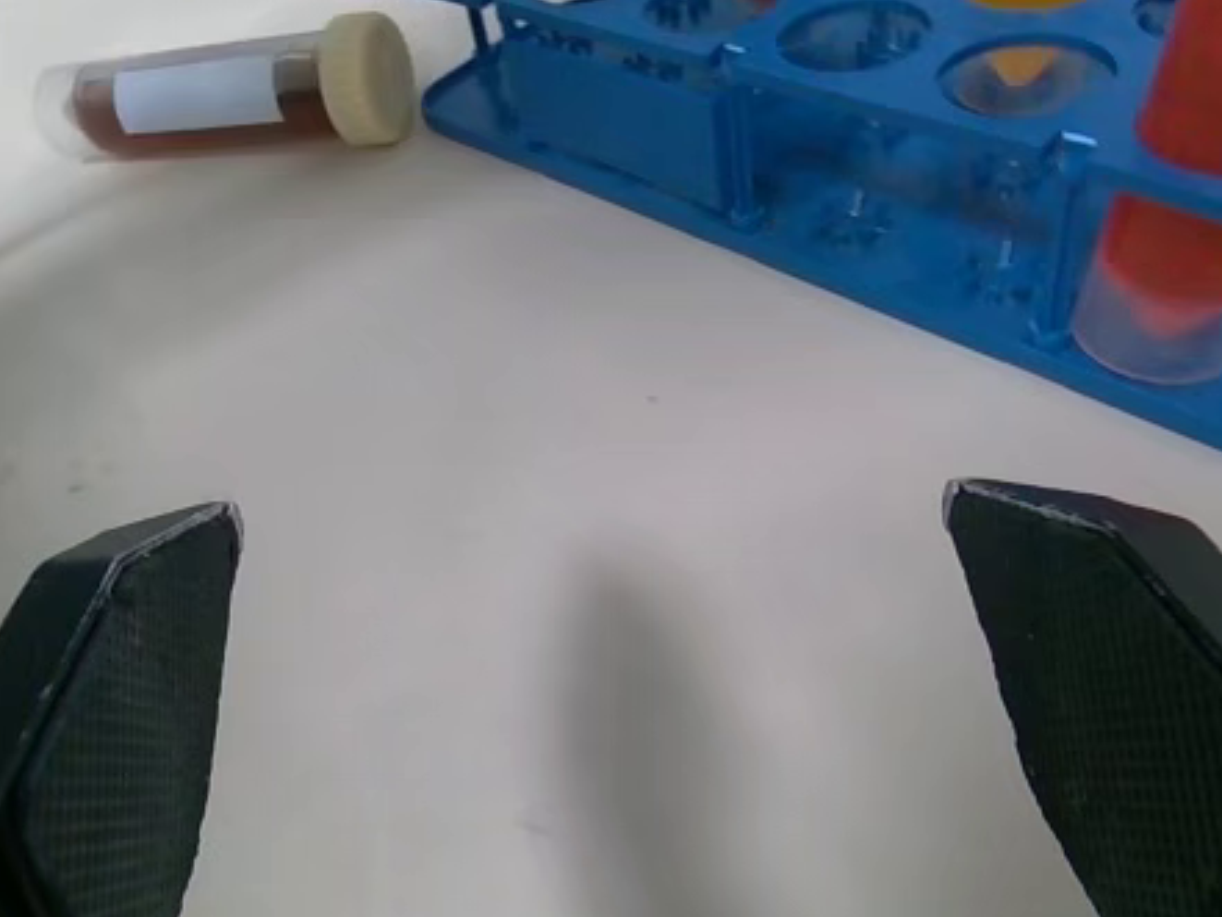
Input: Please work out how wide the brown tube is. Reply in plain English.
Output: I'd put it at 2.9cm.
